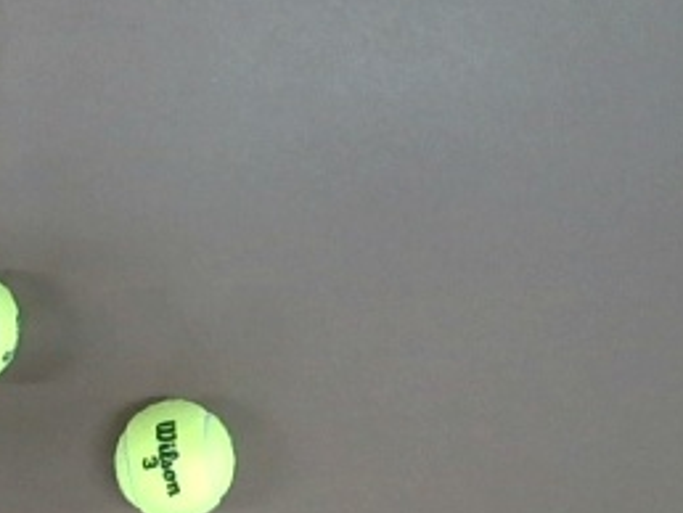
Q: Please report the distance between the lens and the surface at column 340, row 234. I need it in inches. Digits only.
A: 24.3
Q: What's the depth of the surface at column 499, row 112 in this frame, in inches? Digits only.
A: 24.5
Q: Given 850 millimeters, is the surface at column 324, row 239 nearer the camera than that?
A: Yep
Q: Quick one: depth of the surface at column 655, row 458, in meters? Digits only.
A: 0.671
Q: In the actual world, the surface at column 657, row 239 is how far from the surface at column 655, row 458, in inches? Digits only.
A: 5.4
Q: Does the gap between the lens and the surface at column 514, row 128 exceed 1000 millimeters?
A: Nope
